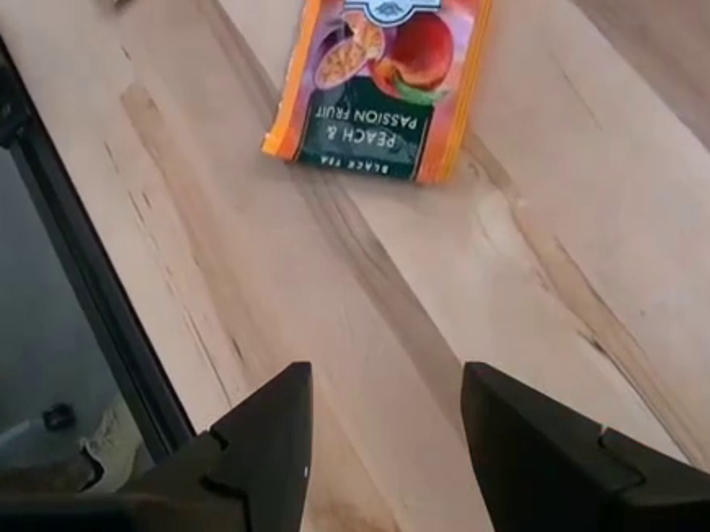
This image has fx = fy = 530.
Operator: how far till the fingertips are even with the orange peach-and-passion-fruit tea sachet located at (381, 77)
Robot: 8 cm
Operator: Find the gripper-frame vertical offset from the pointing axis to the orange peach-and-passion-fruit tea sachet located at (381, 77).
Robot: up: 6 cm
